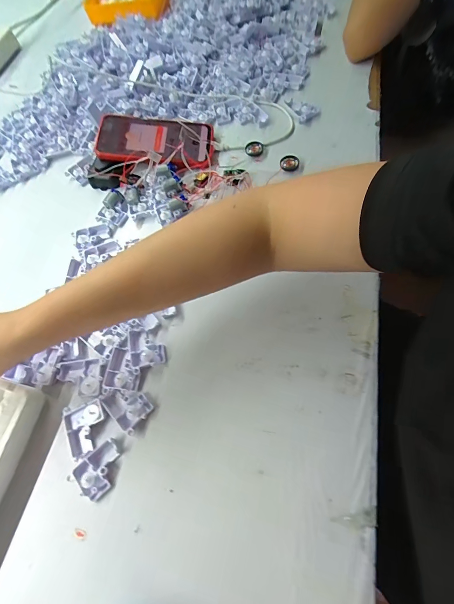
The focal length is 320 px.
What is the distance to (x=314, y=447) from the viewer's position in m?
0.300

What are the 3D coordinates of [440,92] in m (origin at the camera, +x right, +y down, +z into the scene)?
(0.462, -0.453, 0.689)

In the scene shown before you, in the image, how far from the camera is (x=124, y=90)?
51.3cm

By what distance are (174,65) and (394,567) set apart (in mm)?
812

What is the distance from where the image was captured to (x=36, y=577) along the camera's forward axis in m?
0.287

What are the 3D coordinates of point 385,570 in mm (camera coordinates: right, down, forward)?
(202, 344, 407)

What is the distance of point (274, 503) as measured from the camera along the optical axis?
28.7 cm

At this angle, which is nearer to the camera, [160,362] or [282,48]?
[160,362]

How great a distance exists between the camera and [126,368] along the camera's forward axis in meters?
0.344

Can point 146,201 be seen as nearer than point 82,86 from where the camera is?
Yes

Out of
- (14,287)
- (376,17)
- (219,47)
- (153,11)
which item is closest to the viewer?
(14,287)

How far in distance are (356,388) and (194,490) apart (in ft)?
0.603

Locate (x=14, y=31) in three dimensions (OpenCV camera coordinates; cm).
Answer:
(-44.5, -56.8, 66.7)

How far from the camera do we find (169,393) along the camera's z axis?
1.104ft

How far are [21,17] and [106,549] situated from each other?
0.980 metres

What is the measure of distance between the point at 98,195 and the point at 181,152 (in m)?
0.136

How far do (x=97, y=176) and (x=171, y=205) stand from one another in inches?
5.18

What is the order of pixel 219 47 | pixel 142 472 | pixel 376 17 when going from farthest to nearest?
pixel 219 47 > pixel 376 17 > pixel 142 472

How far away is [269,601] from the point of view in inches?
10.18

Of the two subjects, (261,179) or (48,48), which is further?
(48,48)

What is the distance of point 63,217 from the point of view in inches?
18.26

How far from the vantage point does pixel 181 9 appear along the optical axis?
611mm

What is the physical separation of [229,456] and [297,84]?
53.3 cm
